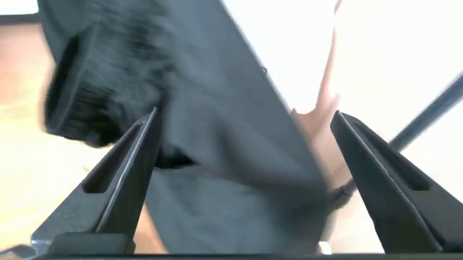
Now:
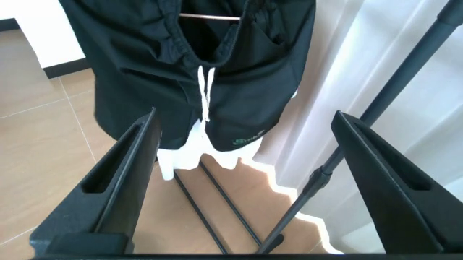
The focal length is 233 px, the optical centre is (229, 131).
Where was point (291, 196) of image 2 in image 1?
hidden
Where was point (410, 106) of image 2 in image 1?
[428, 134]
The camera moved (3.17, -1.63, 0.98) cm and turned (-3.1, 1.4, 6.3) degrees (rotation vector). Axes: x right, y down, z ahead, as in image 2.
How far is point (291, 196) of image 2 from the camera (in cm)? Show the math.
Same point in image 1: hidden, so can't triangulate
Depth ≈ 128.0 cm
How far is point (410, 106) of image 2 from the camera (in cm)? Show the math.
Same point in image 1: (428, 134)
Lens distortion: small
With the camera's turn undone = (428, 134) rotated by (3.1, -1.4, -6.3) degrees = (417, 100)
Shift in x = 417 - 410 = 7 px, too small to triangulate
Depth ≈ 66.2 cm
